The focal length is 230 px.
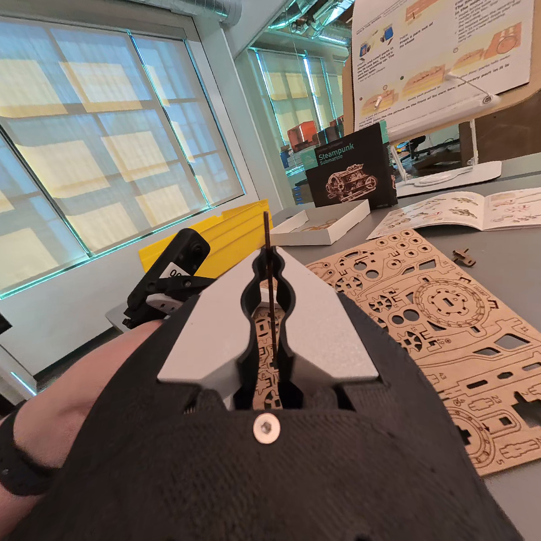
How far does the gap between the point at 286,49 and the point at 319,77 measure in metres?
1.219

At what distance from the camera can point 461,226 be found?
32.1 cm

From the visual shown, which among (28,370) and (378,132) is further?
(28,370)

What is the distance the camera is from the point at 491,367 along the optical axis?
130mm

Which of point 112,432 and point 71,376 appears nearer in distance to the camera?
point 112,432

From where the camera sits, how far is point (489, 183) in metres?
0.431

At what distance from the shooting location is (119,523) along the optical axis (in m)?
0.038

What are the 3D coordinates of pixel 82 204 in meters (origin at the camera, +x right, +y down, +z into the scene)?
(-1.876, -0.655, 2.261)

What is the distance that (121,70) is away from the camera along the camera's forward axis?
98.02 inches

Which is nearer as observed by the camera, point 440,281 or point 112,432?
point 112,432

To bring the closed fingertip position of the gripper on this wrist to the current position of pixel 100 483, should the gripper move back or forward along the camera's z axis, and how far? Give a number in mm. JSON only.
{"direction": "back", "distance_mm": 111}

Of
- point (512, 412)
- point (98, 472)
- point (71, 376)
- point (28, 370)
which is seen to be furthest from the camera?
point (28, 370)

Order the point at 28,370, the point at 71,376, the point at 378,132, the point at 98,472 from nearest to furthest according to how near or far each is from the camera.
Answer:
the point at 98,472 < the point at 71,376 < the point at 378,132 < the point at 28,370

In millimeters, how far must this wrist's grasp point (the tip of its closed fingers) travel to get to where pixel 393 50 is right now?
605

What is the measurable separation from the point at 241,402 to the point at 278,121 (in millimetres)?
4881

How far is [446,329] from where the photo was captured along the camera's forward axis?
0.488 ft

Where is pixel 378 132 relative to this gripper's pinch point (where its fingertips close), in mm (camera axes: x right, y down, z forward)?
(215, -259, 295)

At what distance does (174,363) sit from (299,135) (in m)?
4.545

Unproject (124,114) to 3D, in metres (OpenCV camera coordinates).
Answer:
(-1.620, -1.726, 2.512)

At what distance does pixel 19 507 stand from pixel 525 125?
3.115 m

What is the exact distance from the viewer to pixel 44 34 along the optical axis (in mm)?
2072

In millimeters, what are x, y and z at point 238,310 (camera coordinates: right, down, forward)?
(-12, 15, 87)

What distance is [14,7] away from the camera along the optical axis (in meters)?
1.900

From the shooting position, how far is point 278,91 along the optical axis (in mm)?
4165

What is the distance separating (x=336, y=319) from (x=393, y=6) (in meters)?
0.709

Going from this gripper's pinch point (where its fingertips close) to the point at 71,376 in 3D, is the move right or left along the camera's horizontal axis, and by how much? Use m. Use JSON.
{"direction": "left", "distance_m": 0.144}

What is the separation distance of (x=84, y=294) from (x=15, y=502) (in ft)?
8.671
